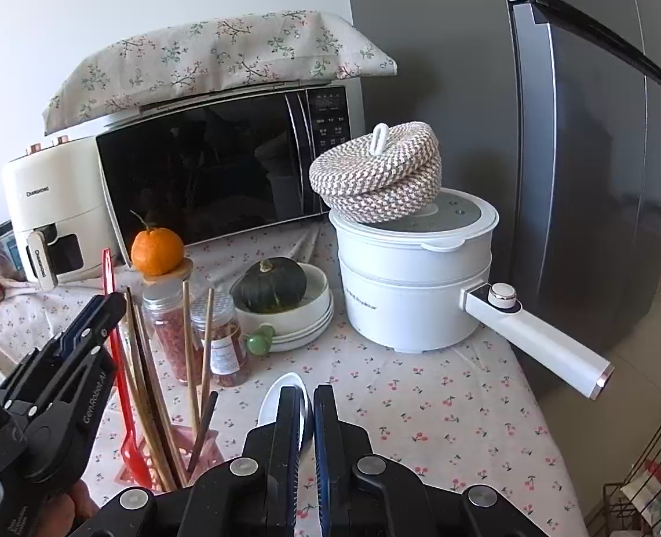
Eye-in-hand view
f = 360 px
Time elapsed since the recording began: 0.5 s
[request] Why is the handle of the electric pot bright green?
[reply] The handle of the electric pot is white, not bright green.
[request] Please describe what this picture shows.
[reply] A black gripper reaches over a cloth-covered table holding a microwave, a white electric pot, jars, bowls and upright utensils, beside a dark grey refrigerator.
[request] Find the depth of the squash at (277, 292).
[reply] The distance between the lens and the squash at (277, 292) is 19.9 inches.
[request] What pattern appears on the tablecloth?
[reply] Small red flowers
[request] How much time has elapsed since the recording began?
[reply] The elapsed time since the recording began is 0.5 s.
